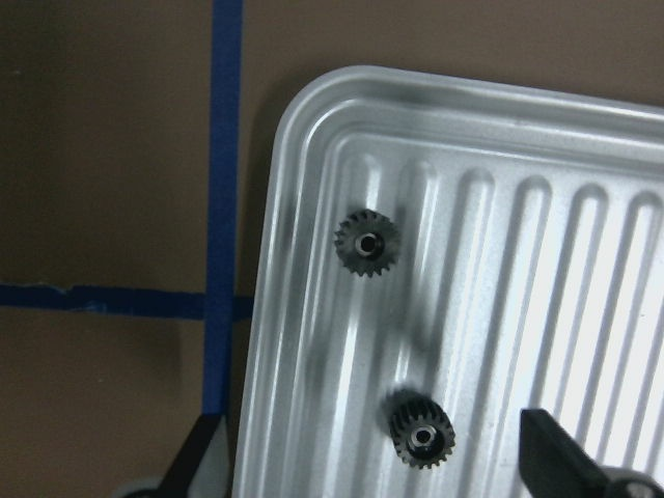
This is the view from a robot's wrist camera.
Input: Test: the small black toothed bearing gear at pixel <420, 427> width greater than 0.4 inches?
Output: Yes
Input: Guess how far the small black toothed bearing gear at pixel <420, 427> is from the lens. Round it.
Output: Somewhere near 18 centimeters.
